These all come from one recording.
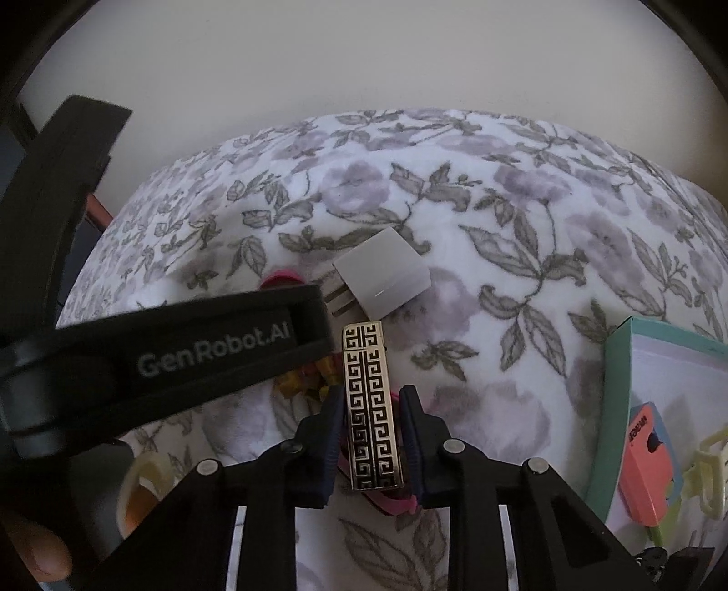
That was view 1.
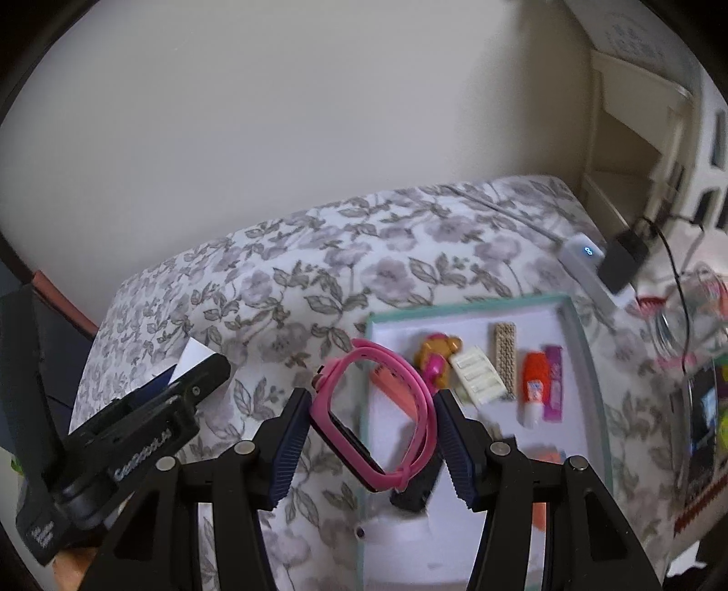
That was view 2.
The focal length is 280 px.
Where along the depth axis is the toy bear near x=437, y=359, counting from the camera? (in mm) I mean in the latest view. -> 233
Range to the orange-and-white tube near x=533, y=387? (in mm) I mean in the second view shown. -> 221
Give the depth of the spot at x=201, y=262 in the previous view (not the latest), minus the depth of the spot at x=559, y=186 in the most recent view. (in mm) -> -145
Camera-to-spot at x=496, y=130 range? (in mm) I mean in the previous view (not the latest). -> 228
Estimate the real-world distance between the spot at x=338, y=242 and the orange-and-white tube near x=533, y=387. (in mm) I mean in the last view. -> 338
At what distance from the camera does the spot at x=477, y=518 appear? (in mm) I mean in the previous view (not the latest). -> 48
